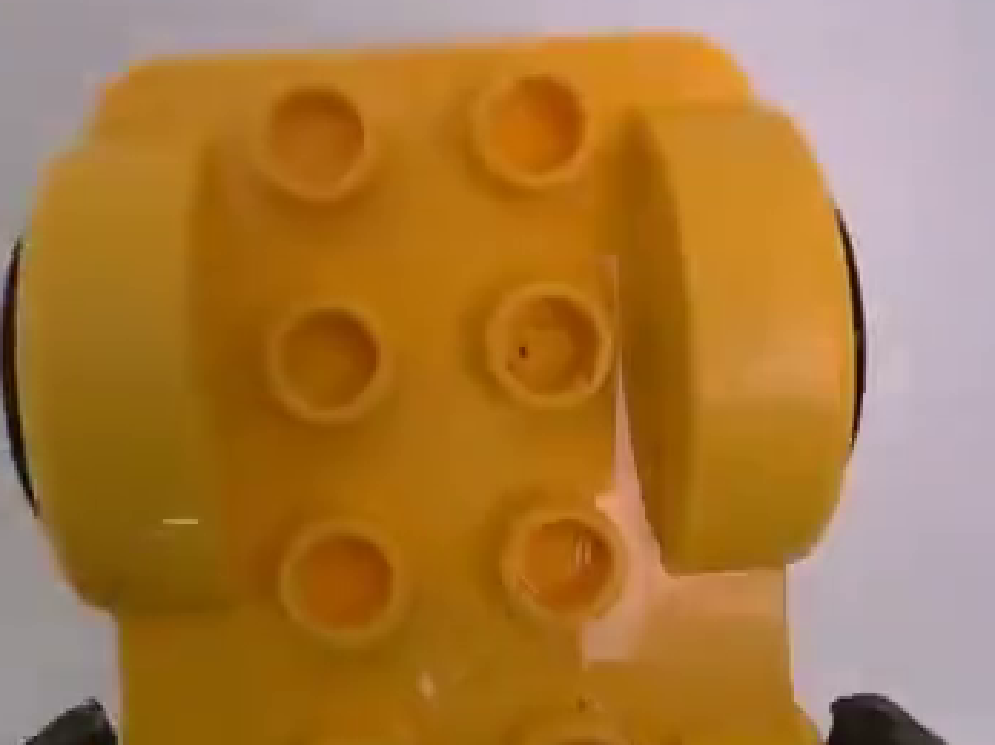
Relative to the camera, the curved yellow brick at (x=741, y=362) sits at a depth of 3 inches.
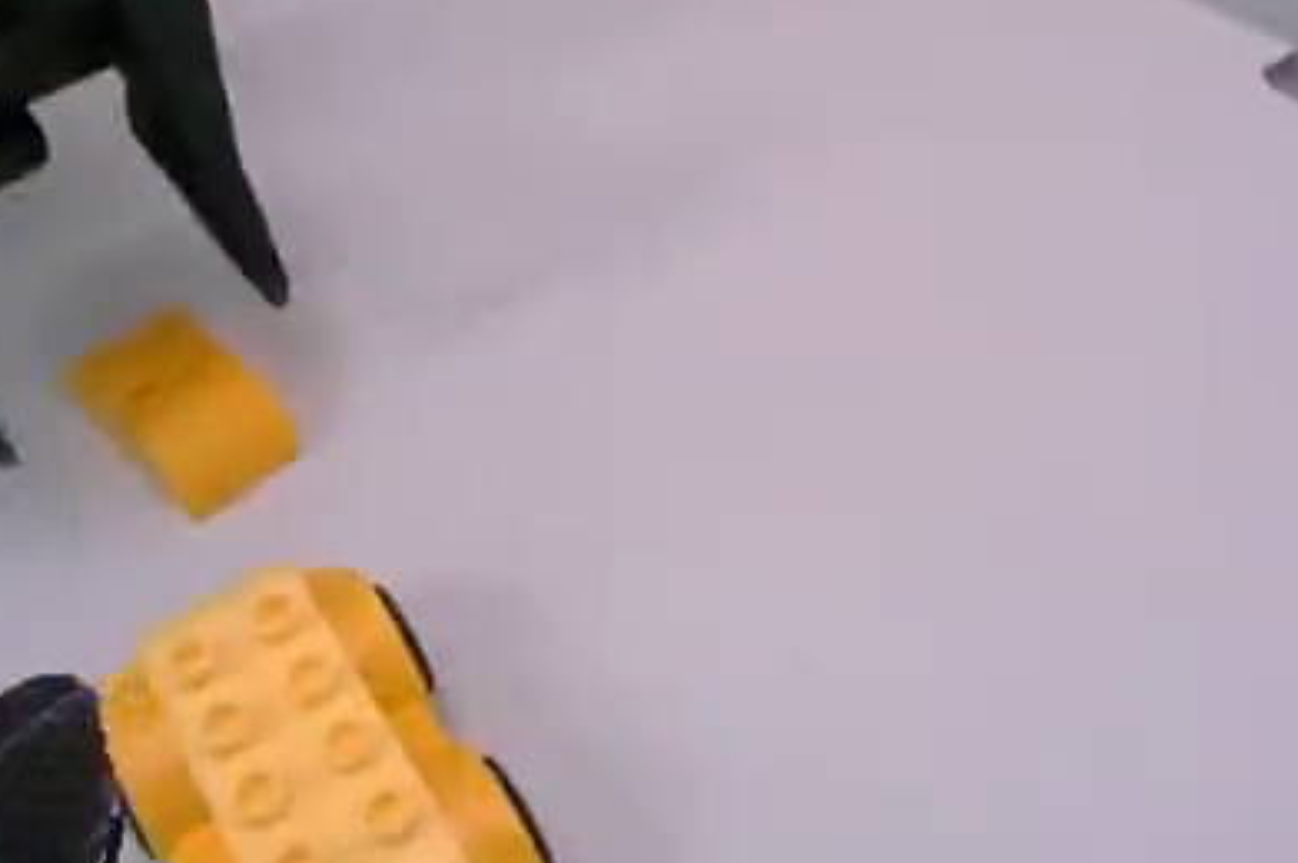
Relative to the camera, the small yellow block at (x=207, y=429) sits at a depth of 12 inches.
